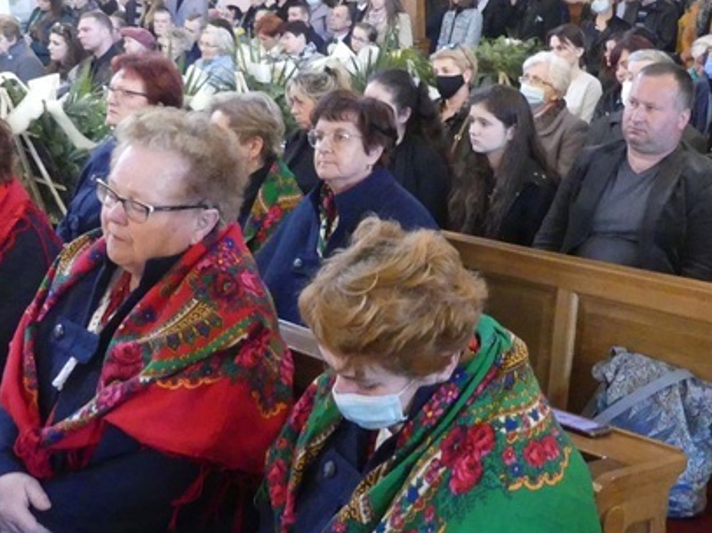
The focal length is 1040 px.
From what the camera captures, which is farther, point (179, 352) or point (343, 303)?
point (179, 352)

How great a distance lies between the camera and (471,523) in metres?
1.38

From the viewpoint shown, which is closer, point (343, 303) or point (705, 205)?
point (343, 303)

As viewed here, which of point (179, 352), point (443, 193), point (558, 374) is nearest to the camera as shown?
point (179, 352)

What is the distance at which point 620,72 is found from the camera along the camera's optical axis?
193 inches

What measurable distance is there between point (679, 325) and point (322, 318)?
101 cm

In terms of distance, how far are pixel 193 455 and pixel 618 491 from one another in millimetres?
728

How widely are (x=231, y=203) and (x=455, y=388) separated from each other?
2.39 ft

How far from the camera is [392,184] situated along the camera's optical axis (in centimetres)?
266

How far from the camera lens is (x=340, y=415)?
5.23 ft

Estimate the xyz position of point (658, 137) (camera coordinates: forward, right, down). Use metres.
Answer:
(2.71, 0.81, -0.35)

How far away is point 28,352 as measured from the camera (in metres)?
2.09

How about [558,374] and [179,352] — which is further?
[558,374]

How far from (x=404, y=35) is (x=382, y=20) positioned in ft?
1.49

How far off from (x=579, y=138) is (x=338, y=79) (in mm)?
973

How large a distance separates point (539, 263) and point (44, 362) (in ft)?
3.50

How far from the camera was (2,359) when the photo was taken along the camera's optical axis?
2.35 meters

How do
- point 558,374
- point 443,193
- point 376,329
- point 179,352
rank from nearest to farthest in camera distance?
point 376,329
point 179,352
point 558,374
point 443,193

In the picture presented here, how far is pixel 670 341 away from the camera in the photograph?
85.0 inches

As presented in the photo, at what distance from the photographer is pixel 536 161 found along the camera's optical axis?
3.34 m

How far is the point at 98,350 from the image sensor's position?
1969mm

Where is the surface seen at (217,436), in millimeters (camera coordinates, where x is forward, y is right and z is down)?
(1825, -233, 289)

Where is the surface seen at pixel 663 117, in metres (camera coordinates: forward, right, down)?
(2.69, 0.82, -0.40)
